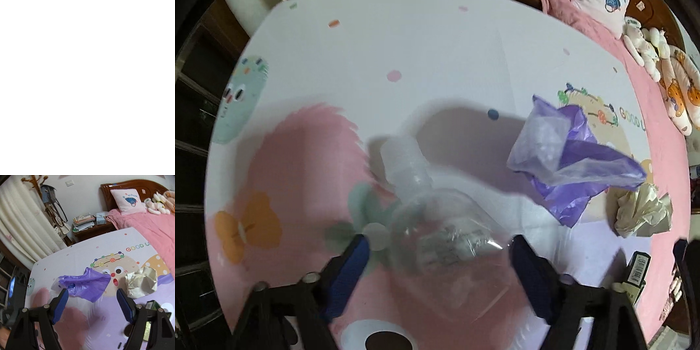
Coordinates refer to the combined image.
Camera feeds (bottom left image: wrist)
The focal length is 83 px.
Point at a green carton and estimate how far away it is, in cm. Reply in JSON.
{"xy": [152, 305], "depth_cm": 13.0}
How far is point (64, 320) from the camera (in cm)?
21.1
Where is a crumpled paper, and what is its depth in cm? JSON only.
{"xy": [142, 284], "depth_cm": 16.0}
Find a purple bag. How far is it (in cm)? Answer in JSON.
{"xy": [86, 284], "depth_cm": 22.8}
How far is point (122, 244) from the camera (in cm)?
31.5
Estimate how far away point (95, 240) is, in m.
0.381
